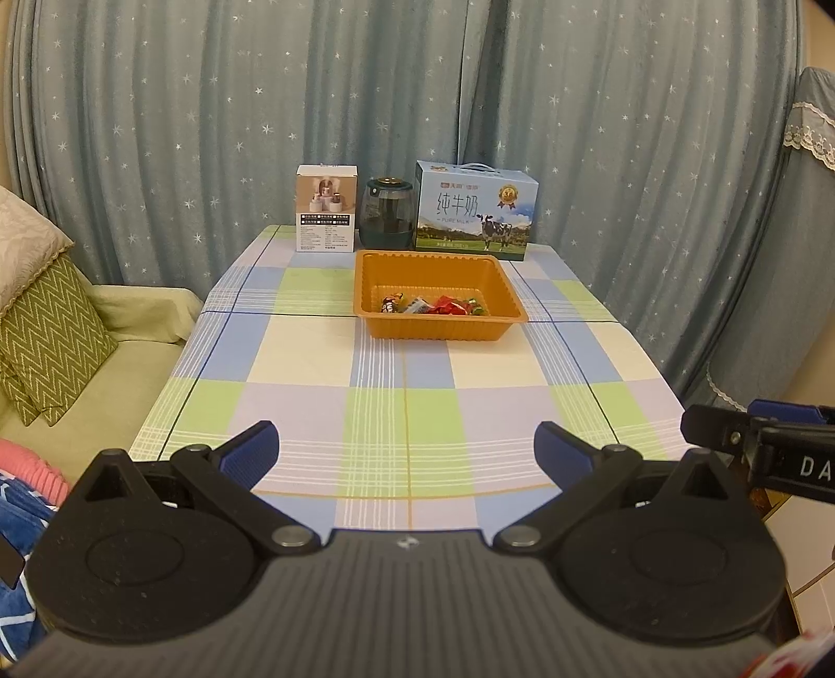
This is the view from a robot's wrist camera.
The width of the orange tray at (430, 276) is 272 millimetres.
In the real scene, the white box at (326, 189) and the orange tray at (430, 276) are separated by 299 millimetres, point to point.
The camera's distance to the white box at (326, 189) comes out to 787 millimetres.
